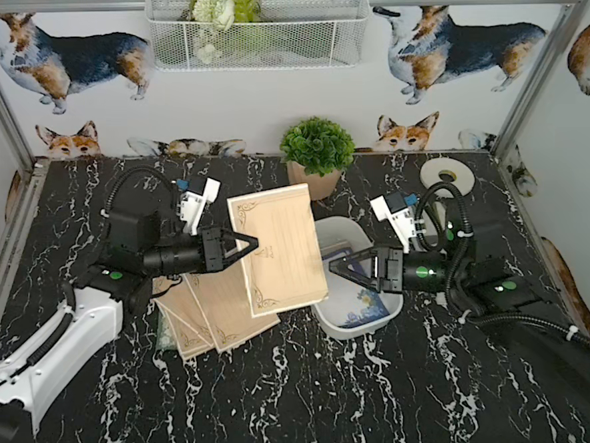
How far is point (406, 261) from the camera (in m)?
0.692
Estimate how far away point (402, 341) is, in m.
0.933
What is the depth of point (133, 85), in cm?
111.1
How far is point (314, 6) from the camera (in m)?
0.939
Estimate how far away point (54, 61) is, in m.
1.059
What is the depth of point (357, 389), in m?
0.874
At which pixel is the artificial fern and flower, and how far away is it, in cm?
(218, 5), 83.1 cm
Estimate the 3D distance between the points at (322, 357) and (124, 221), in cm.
48.9
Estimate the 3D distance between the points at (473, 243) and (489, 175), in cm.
67.7
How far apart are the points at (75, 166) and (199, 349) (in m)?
0.581
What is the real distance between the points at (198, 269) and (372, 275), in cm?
24.1
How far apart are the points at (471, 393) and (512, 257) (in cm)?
32.8
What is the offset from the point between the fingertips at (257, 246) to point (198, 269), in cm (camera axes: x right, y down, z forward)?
-8.5, 2.7, -5.6
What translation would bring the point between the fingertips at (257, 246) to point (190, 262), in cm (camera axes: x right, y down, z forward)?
-9.5, 1.5, -6.5
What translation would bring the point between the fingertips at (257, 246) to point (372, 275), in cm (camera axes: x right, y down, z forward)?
15.4, 3.1, -8.7
